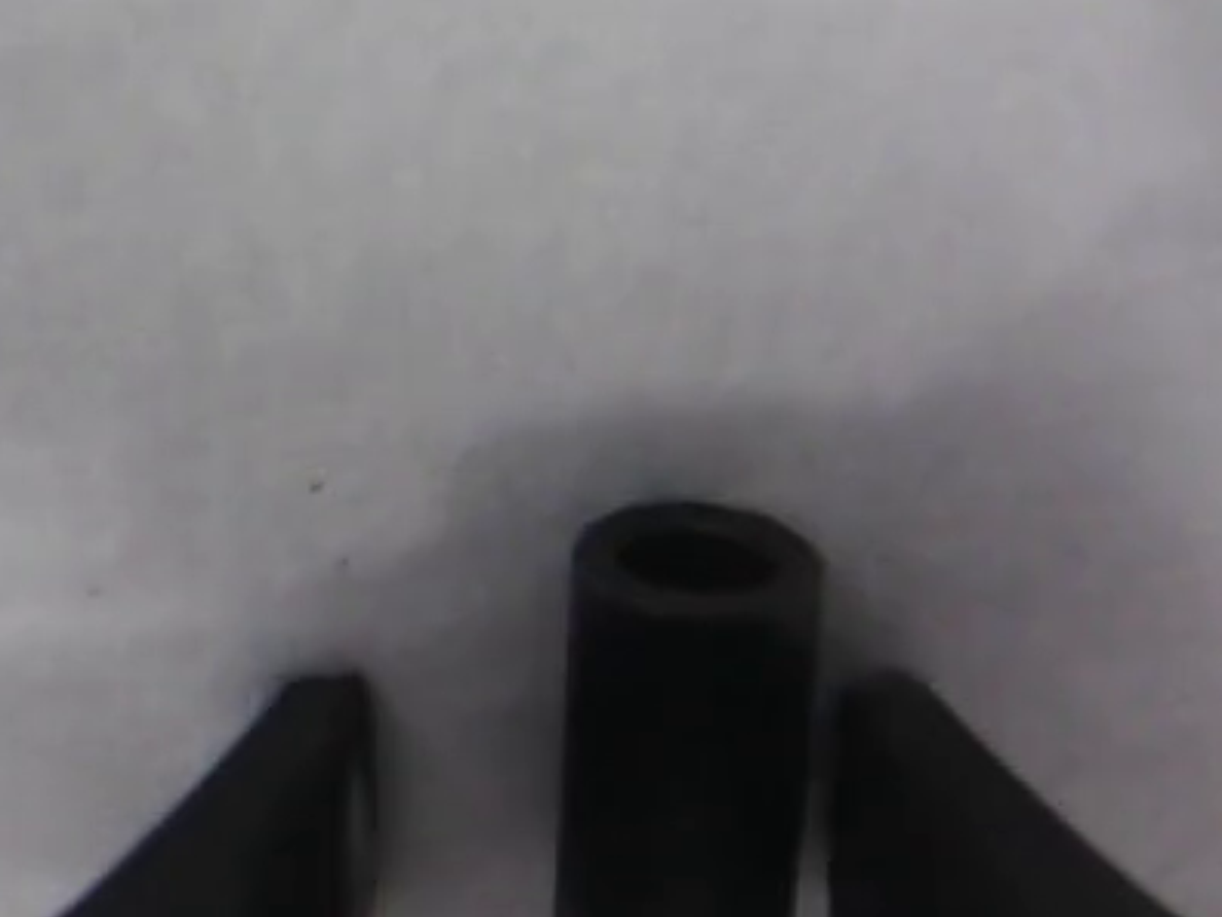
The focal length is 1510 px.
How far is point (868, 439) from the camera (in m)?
0.121
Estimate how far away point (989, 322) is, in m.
0.118
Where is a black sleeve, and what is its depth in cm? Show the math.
Pixel: (686, 791)
Opposite edges: (562, 765), (809, 778)
Apparent span = √((809 − 562)² + (778 − 765)²) = 247 px
True span ≈ 1.8 cm
Distance from the camera = focal length × true span ÷ apparent span = 1510 × 1.8 ÷ 247 = 11.0 cm
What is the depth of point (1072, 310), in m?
0.118
